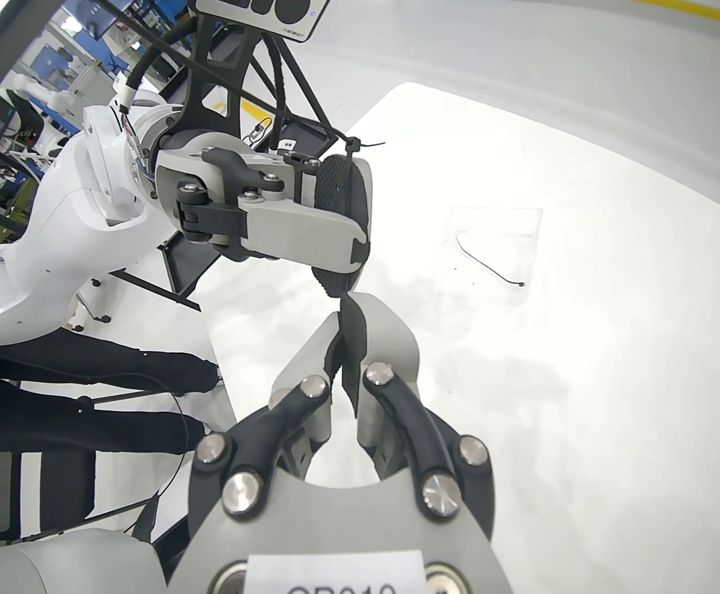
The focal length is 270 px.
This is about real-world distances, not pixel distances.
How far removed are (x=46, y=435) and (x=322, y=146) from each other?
106.6 cm

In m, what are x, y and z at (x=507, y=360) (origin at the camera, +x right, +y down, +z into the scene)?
(0.160, 0.063, 0.269)

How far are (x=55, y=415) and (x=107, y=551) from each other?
0.507m

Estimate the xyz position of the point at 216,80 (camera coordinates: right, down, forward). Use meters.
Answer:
(-0.078, -0.130, 0.156)

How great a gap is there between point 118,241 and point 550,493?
430 mm

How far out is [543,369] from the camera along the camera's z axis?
0.253m

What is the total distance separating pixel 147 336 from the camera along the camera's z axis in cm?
161.4

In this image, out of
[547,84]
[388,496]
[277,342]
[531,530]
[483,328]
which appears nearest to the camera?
[388,496]

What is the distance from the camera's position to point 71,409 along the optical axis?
683 mm

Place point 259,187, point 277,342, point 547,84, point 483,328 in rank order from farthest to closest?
1. point 547,84
2. point 277,342
3. point 483,328
4. point 259,187

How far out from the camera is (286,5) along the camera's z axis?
0.118 m

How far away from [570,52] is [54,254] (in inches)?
71.16

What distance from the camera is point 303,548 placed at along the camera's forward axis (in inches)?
2.04

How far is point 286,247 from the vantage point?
0.372 feet

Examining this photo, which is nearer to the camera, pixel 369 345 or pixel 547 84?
pixel 369 345

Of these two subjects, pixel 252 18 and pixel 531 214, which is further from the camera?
pixel 531 214

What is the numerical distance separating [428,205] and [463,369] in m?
0.225

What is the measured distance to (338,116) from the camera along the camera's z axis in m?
1.587

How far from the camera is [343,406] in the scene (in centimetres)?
32.6

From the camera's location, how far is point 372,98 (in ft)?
4.940

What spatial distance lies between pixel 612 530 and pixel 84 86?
13.672 ft

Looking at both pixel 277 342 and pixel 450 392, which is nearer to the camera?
pixel 450 392

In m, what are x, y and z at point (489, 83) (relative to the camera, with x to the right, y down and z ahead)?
(0.657, -0.990, 1.172)
